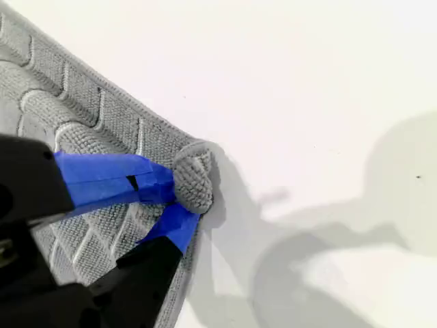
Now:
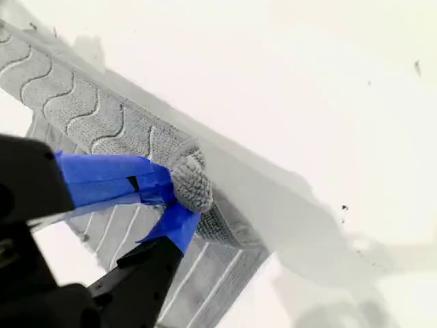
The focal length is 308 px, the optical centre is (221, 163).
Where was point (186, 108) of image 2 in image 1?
out of view
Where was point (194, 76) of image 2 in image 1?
out of view
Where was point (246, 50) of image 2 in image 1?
out of view
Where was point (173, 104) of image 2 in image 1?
out of view
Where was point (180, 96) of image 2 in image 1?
out of view
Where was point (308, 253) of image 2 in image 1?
out of view
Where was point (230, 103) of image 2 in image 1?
out of view
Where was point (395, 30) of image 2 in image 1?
out of view
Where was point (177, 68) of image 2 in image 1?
out of view
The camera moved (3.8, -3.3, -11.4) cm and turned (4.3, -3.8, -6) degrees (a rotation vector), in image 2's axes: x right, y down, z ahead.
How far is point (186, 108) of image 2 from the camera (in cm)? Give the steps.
In image 1: out of view, so can't triangulate
Estimated depth ≈ 22.9 cm
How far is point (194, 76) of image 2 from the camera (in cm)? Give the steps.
In image 1: out of view, so can't triangulate
Estimated depth ≈ 21.8 cm
